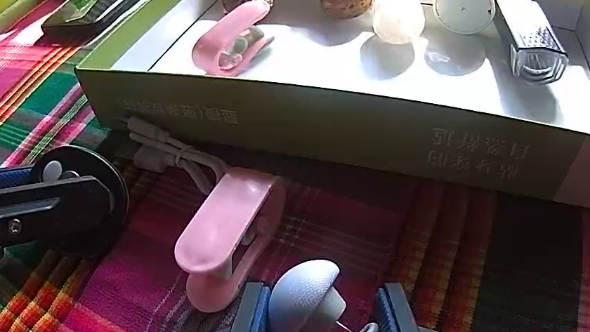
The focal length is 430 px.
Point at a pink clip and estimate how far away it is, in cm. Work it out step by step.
Location: (245, 203)
Endpoints: (189, 297), (265, 173)
Size in pixels = √((265 − 189)² + (297 − 173)²) = 145 px
Physical size ≈ 4.7 cm
Depth = focal length × physical size / size in pixels = 430 × 4.7 / 145 = 13.9 cm
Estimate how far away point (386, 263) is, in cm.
13.9
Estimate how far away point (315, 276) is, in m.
0.112
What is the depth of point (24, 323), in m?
0.129
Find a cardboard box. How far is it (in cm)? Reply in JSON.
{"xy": [440, 108], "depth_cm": 13.1}
